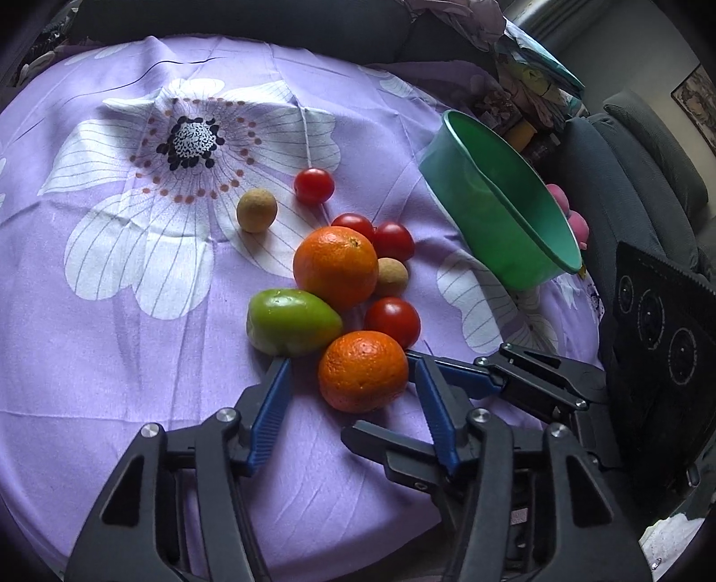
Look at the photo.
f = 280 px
Operator: Using depth, how far is pixel (x=518, y=267) from pixel (x=585, y=187) (meters)? Number only.
Robot: 0.696
Operator: Using depth, how far is pixel (x=302, y=322) from pixel (x=384, y=438) (meters)? Number only.
Robot: 0.059
Operator: Using depth, how far is pixel (x=505, y=387) from pixel (x=294, y=233) (meters)? Number only.
Robot: 0.156
Operator: Say the depth of pixel (x=384, y=438). Use meters. Number only.
Robot: 0.090
Operator: Quick one: pixel (x=518, y=267) or pixel (x=505, y=387), which is farther out from the camera?
Robot: pixel (x=518, y=267)
Operator: Compare pixel (x=347, y=275) with pixel (x=585, y=187): which one is closer to the camera?
Robot: pixel (x=347, y=275)
